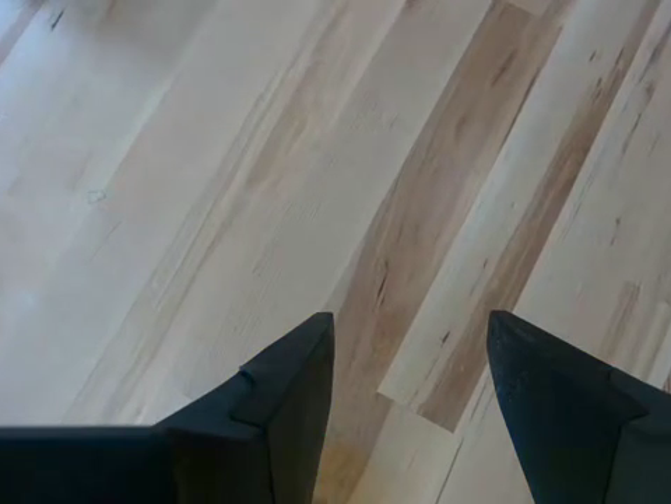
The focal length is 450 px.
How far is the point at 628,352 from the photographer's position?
225 millimetres

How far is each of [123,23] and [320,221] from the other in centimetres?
16.1

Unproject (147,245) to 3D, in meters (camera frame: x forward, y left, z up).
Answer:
(0.248, 0.099, 0.003)

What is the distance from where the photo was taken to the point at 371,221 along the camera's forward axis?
24.4 cm

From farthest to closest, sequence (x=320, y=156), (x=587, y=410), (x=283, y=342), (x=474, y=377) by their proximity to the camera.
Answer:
1. (x=320, y=156)
2. (x=474, y=377)
3. (x=283, y=342)
4. (x=587, y=410)

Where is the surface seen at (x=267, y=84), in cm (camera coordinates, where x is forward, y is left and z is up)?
(25.8, 3.7, 9.3)

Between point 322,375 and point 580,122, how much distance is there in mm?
231

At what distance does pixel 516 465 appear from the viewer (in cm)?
22.1

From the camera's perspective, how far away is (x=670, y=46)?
9.75 inches

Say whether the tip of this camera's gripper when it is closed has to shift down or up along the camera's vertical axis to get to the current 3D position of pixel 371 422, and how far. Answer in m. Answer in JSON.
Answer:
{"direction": "down", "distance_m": 0.066}

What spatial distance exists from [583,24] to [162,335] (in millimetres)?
293

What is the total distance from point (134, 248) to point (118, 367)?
6.2cm

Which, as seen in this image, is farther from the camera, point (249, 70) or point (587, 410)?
point (249, 70)

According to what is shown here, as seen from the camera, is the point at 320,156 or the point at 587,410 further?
the point at 320,156

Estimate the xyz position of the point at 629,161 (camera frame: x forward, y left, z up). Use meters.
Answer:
(0.240, -0.165, 0.051)

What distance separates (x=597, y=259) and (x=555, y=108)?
0.088 meters

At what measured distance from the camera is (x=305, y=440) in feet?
0.257

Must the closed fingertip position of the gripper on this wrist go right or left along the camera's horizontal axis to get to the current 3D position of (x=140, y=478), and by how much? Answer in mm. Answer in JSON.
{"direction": "left", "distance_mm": 35}

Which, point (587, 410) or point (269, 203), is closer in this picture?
point (587, 410)

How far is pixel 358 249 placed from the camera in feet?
0.793

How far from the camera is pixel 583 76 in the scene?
24.8 centimetres

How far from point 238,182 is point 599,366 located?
210 mm

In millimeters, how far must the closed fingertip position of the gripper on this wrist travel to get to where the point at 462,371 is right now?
137

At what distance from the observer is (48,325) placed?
0.805 ft

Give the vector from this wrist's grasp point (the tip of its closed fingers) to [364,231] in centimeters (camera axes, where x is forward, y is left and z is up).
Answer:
(13.5, 0.4, 3.1)

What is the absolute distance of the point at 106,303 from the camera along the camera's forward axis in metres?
0.245

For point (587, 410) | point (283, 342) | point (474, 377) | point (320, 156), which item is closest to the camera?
point (587, 410)
